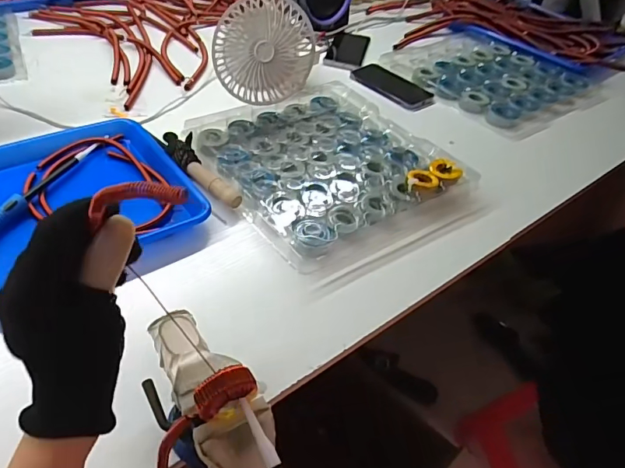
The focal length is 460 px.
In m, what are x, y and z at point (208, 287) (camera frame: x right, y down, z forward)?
(-0.120, 0.061, 0.511)

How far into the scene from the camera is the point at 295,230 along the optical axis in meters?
0.543

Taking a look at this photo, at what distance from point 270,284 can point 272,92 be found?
320 mm

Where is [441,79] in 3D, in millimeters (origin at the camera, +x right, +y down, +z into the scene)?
(229, -286, 921)

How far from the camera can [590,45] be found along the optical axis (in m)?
1.085

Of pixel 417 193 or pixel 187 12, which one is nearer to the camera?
pixel 417 193

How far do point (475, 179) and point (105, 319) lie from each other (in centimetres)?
55.4

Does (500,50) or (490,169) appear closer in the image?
(490,169)

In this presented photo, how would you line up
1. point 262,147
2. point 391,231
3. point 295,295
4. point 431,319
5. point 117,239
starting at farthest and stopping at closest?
1. point 431,319
2. point 262,147
3. point 391,231
4. point 295,295
5. point 117,239

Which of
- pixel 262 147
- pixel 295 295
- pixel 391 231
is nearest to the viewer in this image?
pixel 295 295

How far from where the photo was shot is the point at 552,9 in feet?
4.132

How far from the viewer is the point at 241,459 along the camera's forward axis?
28.9 cm

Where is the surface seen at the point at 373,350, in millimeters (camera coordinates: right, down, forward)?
(152, 312, 1279)

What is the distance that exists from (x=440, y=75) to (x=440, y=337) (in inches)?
29.01

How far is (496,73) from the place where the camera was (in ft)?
3.140

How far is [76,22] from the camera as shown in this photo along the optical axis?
90.3cm

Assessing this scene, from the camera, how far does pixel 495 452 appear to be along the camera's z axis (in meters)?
1.127

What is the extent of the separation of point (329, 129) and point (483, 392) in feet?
3.020

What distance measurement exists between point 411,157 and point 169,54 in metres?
0.505

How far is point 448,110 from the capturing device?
86.3 cm

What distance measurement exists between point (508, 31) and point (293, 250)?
0.854 metres

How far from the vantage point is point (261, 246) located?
0.534 metres

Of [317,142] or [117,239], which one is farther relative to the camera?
[317,142]
